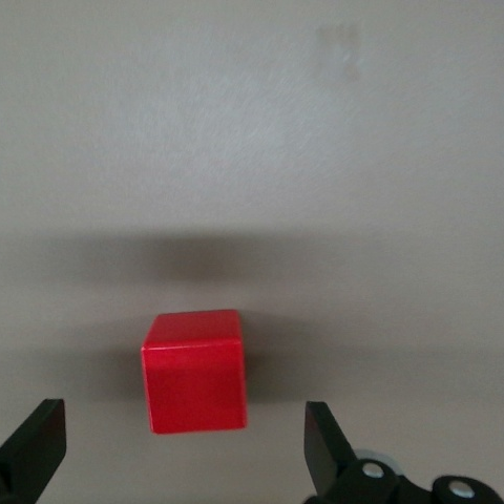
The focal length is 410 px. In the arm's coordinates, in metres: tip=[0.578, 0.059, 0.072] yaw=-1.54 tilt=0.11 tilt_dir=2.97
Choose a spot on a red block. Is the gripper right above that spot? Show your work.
Red block: pixel (191, 351)
Going straight down, the gripper lands at: (193, 368)
Offset right in the image ~ -0.001 m
Offset up in the image ~ 0.009 m
Image right, in the arm's axes = (cos(yaw), sin(yaw)) = (cos(-1.54), sin(-1.54)) = (0.031, -1.000)
Image up, in the arm's axes = (-sin(yaw), cos(yaw)) = (1.000, 0.031)
Move = offset right * image right + offset up * image up = -0.001 * (0.031, -1.000) + 0.009 * (1.000, 0.031) = (0.009, 0.001) m
New position = tip + move = (0.578, 0.059) + (0.009, 0.001) = (0.587, 0.060) m
Distance to move = sqrt(0.009**2 + 0.001**2) = 0.009 m
Lined up (within 0.02 m)? 0.009 < 0.02, so yes
